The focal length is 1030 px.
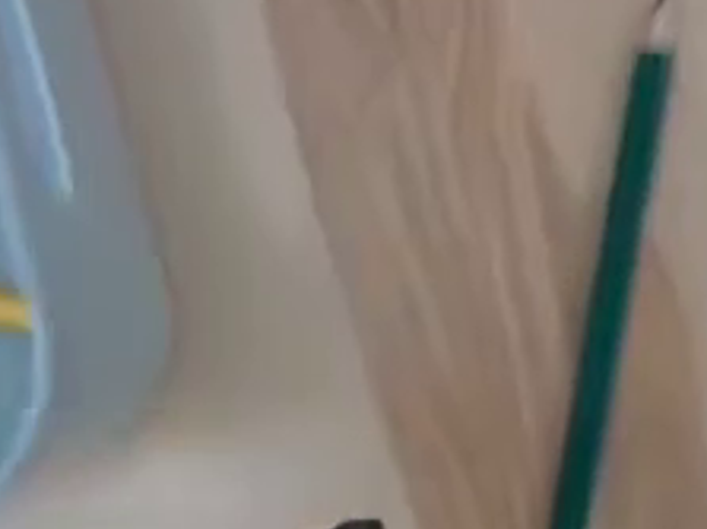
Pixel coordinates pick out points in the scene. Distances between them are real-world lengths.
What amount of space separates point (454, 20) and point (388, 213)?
1.60 inches

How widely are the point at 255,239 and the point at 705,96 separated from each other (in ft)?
0.310

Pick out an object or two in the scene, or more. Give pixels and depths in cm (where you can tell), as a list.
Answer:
- dark pencil [581, 419]: 20.0 cm
- pencil tray [1, 403]

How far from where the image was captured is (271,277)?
211mm

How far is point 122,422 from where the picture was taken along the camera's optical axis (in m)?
0.197

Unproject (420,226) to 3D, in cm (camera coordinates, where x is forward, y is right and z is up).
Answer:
(20.8, 1.4, 0.7)

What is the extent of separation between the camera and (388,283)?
0.683ft

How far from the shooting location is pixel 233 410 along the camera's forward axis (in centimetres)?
21.0

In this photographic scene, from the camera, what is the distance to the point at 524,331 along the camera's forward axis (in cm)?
20.4

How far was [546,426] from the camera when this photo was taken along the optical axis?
0.202 metres

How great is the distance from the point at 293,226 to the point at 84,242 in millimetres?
56

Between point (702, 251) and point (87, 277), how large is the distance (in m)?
0.116

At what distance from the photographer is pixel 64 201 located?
0.157 metres

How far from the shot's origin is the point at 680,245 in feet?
0.662

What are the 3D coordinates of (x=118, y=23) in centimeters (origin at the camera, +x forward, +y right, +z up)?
(21.8, -4.4, 4.6)
